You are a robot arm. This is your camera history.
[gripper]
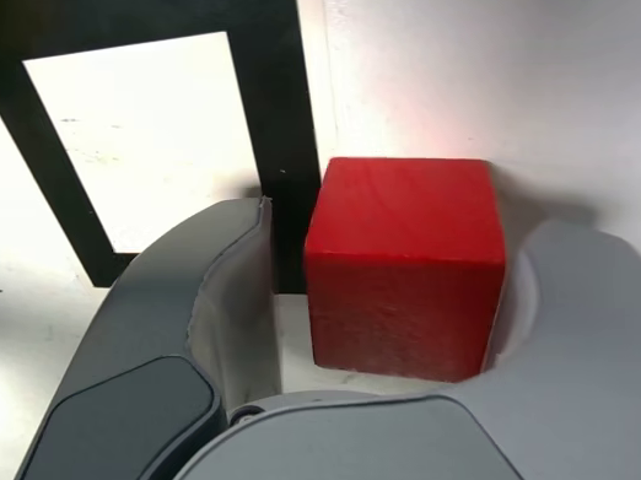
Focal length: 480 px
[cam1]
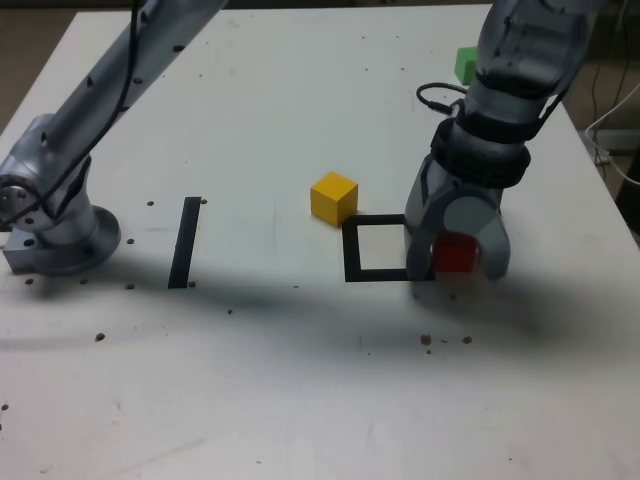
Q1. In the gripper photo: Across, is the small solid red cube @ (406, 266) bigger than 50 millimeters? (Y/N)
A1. N.

